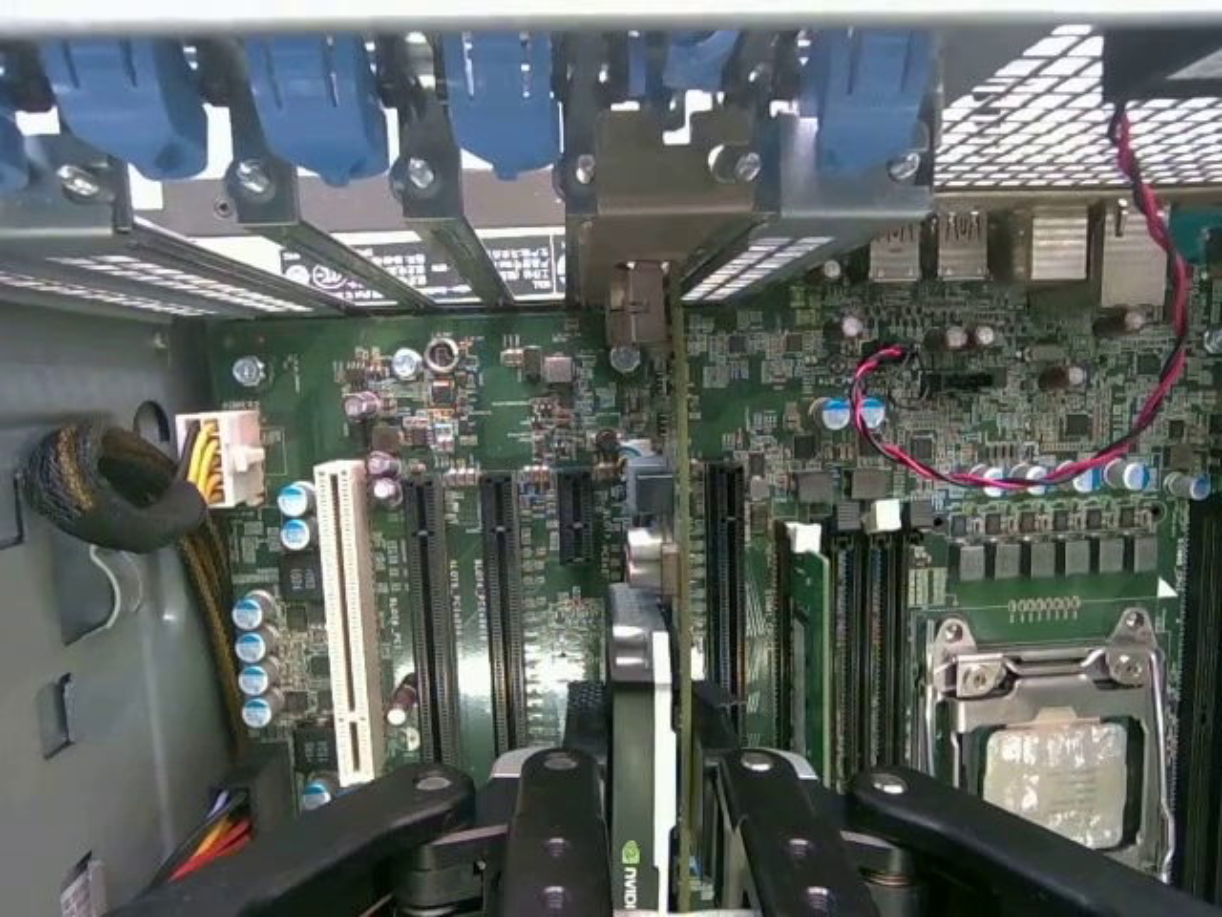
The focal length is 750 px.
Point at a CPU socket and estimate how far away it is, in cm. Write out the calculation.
Pixel: (1051, 757)
Edge pixels: (915, 755), (1165, 743)
Size in the image = √((1165 − 915)² + (755 − 743)²) = 250 px
Physical size ≈ 7.5 cm
Depth = focal length × physical size ÷ size in the image = 750 × 7.5 ÷ 250 = 22.5 cm
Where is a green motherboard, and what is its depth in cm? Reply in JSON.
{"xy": [518, 421], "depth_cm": 20.5}
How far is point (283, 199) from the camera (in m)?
0.093
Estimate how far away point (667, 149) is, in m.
0.091
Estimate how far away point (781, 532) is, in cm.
20.9
